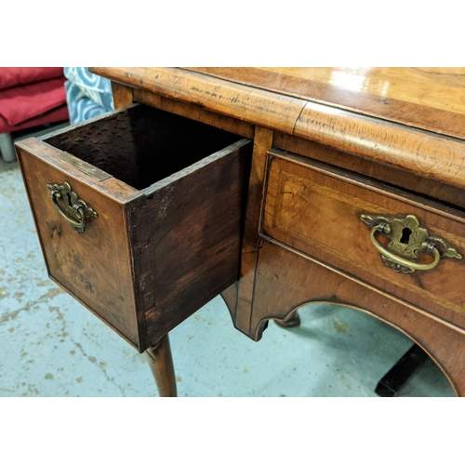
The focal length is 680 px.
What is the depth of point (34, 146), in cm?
76.7
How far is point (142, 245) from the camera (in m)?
0.725
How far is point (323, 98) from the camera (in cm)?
73.8
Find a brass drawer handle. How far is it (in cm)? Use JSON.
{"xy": [406, 243], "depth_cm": 71.9}
